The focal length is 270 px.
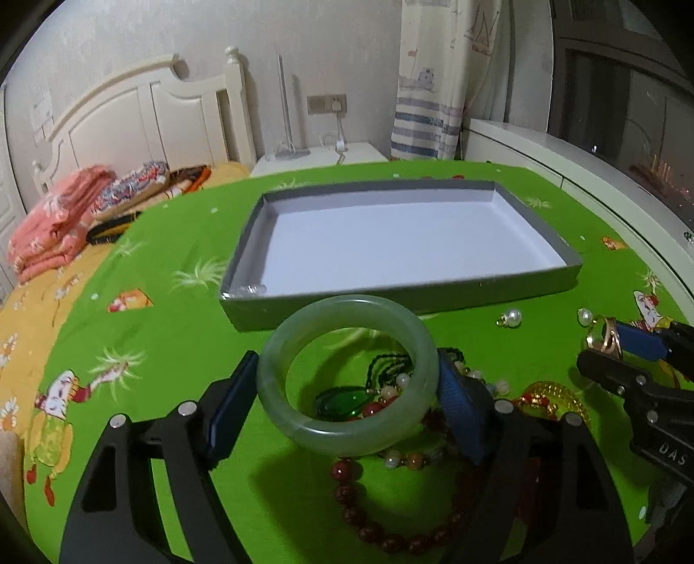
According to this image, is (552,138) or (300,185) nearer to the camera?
(300,185)

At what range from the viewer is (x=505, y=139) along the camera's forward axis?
1.666ft

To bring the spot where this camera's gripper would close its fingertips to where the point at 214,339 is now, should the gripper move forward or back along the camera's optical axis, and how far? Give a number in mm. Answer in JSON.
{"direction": "forward", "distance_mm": 43}

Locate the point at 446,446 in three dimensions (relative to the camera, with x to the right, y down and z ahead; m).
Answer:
(0.050, 0.081, 0.110)

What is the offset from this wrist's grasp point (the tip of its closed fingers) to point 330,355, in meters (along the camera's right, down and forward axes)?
(-0.009, 0.009, 0.031)

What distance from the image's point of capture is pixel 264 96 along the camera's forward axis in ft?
3.00

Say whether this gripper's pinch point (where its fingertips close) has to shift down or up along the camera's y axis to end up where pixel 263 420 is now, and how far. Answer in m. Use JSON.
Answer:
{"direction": "down", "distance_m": 0.041}

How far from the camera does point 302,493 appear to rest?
0.331ft

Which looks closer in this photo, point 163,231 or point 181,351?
point 181,351

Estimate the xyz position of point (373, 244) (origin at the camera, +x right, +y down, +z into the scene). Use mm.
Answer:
(25, -37, 241)

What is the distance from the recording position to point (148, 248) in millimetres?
278

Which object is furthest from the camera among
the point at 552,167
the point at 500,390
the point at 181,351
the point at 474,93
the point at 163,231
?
the point at 474,93

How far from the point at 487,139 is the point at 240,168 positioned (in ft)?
3.03

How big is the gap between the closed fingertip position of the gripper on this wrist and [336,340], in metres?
0.04

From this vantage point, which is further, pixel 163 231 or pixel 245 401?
pixel 163 231

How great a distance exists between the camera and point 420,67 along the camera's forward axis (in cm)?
67.3

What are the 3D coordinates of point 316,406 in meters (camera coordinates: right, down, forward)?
(-0.016, 0.066, 0.134)

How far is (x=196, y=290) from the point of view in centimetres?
21.2

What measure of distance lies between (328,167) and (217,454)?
1.450 feet

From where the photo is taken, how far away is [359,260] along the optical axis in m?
0.23

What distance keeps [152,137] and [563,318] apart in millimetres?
1490

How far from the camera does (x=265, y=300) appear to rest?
0.514ft

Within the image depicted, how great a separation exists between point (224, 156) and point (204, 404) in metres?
1.25

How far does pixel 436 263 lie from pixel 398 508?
0.18 meters

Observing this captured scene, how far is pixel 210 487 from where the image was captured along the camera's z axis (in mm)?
44

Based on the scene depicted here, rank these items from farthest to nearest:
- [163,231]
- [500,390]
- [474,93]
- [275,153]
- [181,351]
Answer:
[275,153] > [474,93] > [163,231] > [181,351] > [500,390]

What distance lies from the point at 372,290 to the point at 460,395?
88 mm
